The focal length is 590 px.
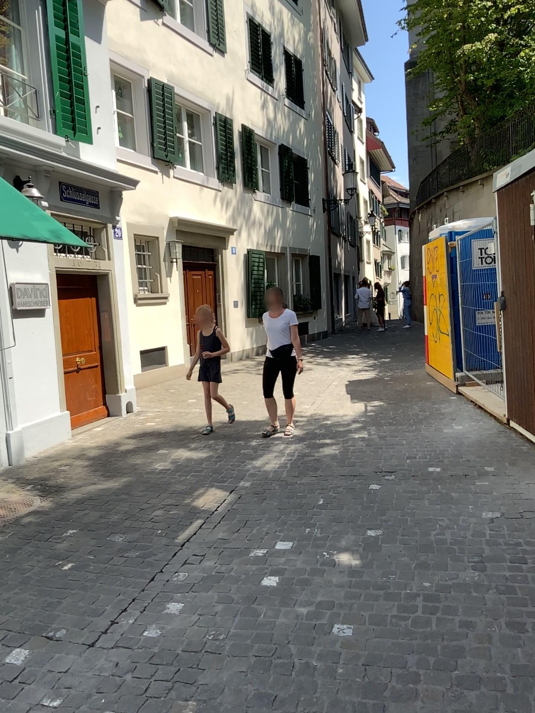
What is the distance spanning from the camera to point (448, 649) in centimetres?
250

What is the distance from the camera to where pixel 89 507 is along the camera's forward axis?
4.54 metres

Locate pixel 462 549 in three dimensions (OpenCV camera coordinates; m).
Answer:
(1.10, 1.11, 3.38)

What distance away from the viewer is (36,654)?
2.70 metres

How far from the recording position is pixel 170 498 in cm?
464

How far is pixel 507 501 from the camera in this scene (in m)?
4.01

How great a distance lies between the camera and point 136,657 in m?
2.63

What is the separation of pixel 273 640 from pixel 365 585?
65 cm

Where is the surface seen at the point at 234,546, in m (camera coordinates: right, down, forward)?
(-0.22, 1.20, 3.72)

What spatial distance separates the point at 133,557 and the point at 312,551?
3.58 ft

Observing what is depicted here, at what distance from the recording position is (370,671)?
241 centimetres

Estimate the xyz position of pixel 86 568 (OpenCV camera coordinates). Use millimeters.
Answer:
(-1080, 1267, 3525)

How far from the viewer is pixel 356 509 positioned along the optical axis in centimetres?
414

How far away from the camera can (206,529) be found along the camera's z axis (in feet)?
13.1
